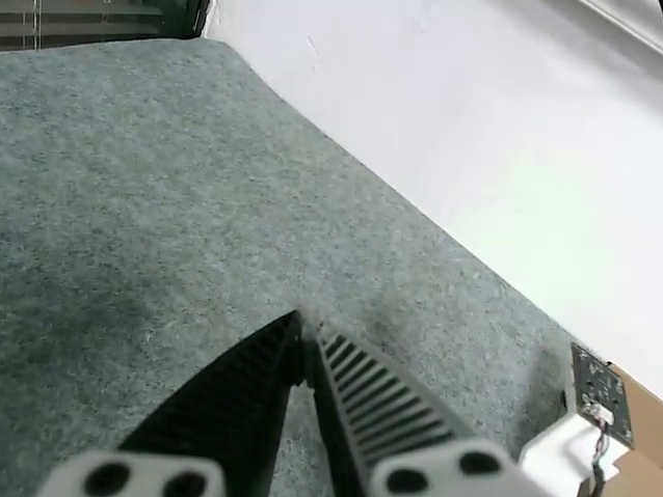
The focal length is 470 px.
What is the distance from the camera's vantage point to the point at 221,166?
435 millimetres

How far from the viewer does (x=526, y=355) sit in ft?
1.402

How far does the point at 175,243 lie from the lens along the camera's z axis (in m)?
0.353

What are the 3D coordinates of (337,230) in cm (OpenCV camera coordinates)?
(0.5, -1.7, 43.9)

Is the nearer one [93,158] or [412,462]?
[412,462]

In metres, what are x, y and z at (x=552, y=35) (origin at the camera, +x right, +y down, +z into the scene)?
(0.182, -0.176, 0.387)

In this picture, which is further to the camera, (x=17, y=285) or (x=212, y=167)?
(x=212, y=167)

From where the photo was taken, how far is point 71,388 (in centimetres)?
25.7

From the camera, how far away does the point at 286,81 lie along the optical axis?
1.800 feet

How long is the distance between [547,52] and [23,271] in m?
0.425

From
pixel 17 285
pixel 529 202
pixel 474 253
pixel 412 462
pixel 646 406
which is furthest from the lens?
pixel 474 253

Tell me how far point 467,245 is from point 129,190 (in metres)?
0.338

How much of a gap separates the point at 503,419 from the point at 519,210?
0.665 feet

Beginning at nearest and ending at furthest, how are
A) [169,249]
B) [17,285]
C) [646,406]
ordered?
[17,285] < [169,249] < [646,406]

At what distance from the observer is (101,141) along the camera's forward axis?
394mm

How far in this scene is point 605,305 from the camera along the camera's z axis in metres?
0.455

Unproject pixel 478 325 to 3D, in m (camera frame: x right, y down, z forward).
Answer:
(0.134, 0.070, 0.429)

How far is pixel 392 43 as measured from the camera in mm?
462

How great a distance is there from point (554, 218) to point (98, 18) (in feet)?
1.702

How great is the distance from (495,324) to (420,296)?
0.261ft

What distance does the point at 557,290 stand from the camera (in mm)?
474

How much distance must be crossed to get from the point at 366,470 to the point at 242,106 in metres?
0.492

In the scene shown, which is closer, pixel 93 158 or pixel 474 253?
pixel 93 158
